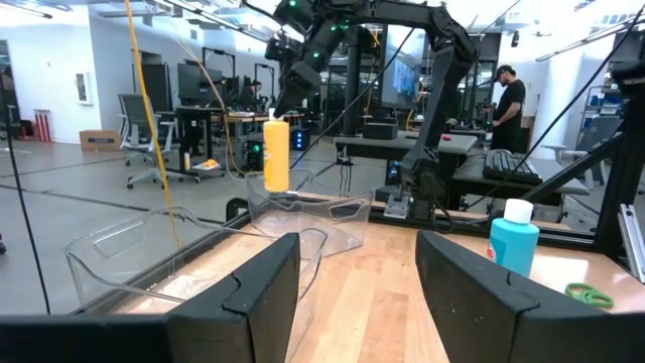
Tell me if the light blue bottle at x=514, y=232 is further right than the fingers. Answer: Yes
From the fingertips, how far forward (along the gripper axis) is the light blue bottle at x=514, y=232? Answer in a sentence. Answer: The approach-axis offset between the TCP and the light blue bottle at x=514, y=232 is 23.3 centimeters.
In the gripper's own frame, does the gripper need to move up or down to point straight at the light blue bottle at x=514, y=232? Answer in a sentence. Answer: To aim directly at the light blue bottle at x=514, y=232, the end effector must shift, in its own frame, down.
